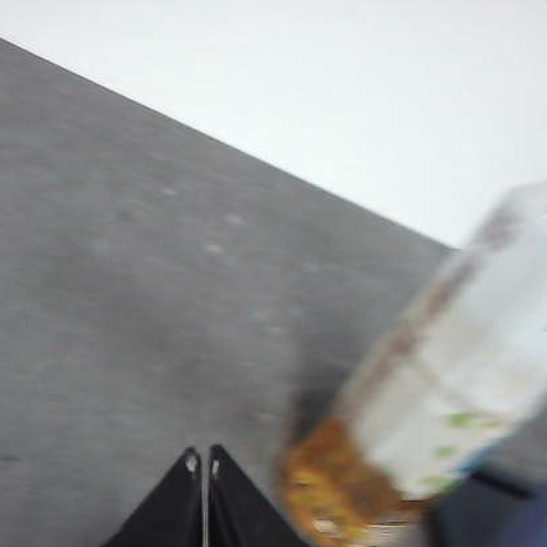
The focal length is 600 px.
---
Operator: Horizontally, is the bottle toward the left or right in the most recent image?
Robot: right
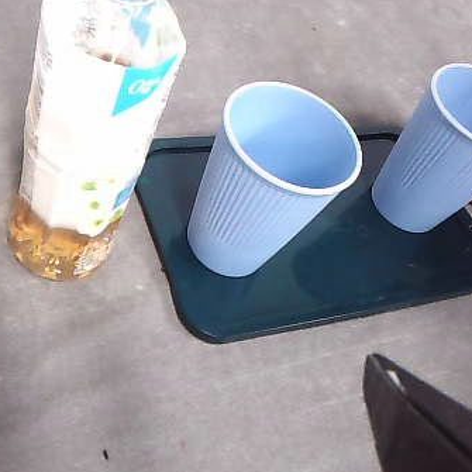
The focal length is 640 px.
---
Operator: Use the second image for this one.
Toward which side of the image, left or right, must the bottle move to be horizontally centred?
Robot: right
